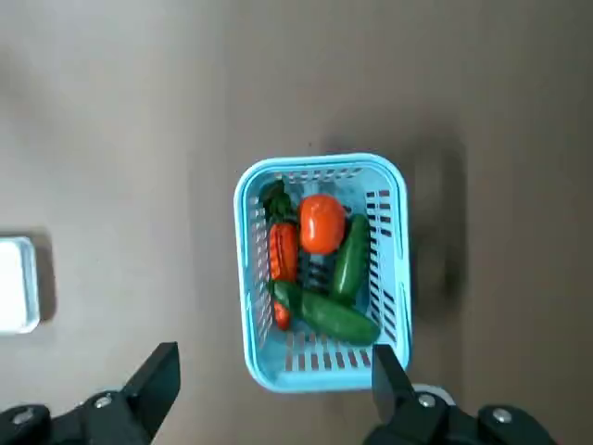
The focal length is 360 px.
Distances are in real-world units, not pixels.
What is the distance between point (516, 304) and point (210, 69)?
0.609 meters

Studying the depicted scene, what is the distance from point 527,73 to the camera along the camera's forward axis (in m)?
0.548

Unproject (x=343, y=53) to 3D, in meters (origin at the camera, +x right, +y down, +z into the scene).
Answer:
(0.070, -0.261, 0.545)

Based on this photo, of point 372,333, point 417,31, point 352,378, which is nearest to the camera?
point 352,378

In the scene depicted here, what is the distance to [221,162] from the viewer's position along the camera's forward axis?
55.7cm

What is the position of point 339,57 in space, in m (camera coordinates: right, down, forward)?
(0.064, -0.254, 0.546)

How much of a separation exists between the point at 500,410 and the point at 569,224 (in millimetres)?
608

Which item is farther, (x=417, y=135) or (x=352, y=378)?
(x=417, y=135)

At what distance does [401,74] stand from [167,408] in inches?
21.79

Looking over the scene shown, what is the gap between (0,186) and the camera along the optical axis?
55.9cm

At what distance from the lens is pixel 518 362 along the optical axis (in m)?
0.580

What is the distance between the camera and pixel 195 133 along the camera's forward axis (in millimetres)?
553

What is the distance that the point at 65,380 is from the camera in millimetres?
580

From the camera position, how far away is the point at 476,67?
54.7cm

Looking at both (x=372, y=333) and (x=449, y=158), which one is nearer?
(x=372, y=333)

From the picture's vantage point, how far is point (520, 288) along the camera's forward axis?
0.572m

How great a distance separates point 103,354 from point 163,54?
0.485 meters
